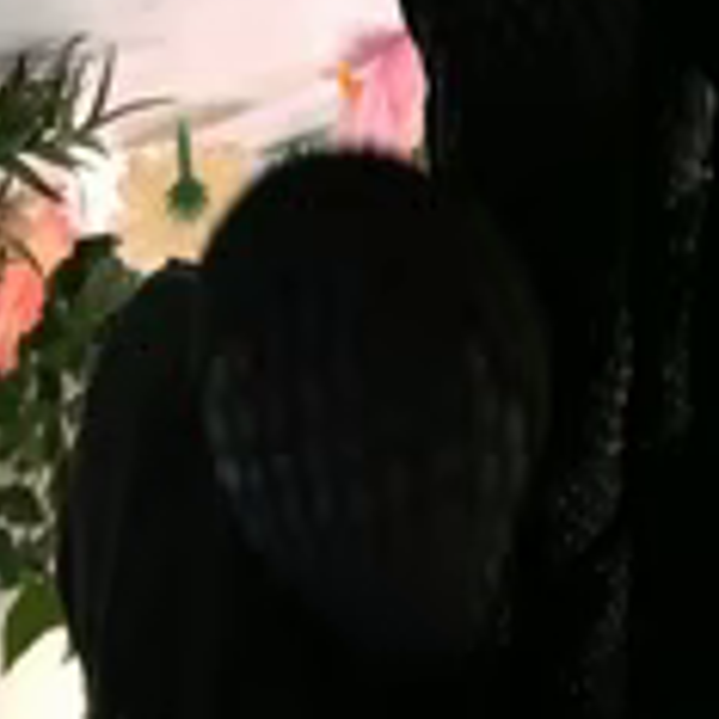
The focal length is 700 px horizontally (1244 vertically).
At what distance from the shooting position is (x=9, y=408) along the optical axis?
286.1cm

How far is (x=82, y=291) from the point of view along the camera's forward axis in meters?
2.907

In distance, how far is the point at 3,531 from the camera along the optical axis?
9.380 ft

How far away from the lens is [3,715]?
9.429ft

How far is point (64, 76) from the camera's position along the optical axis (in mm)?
142
